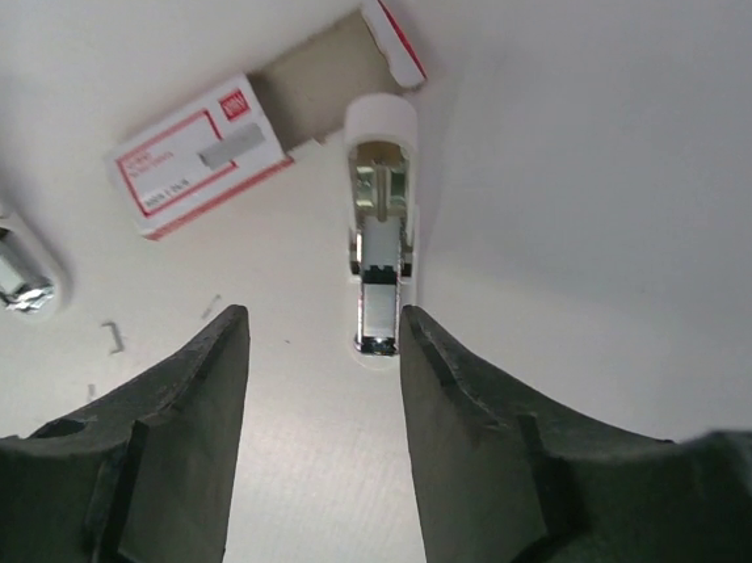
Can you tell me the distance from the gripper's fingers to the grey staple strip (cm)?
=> roughly 9.6 cm
